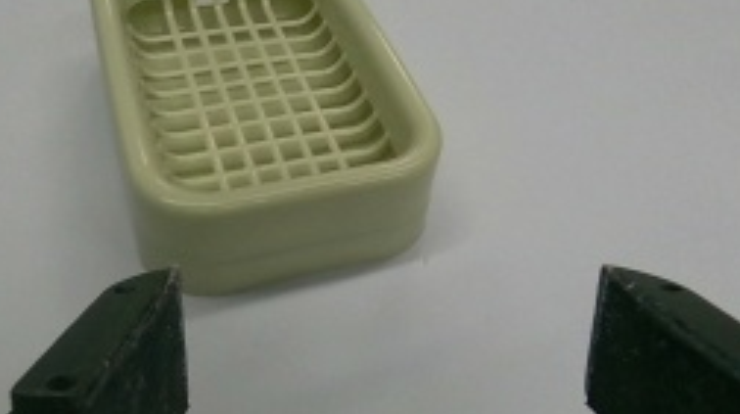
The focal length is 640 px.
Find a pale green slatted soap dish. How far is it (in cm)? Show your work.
Pixel: (277, 127)
Edges: (123, 135), (408, 79)
Span in pixels = √((408 − 123)² + (135 − 79)²) = 290 px
Actual span ≈ 8.2 cm
Depth = focal length × actual span ÷ span in pixels = 640 × 8.2 ÷ 290 = 18.1 cm
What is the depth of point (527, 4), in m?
0.28
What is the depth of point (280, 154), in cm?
18.4
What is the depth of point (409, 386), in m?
0.16
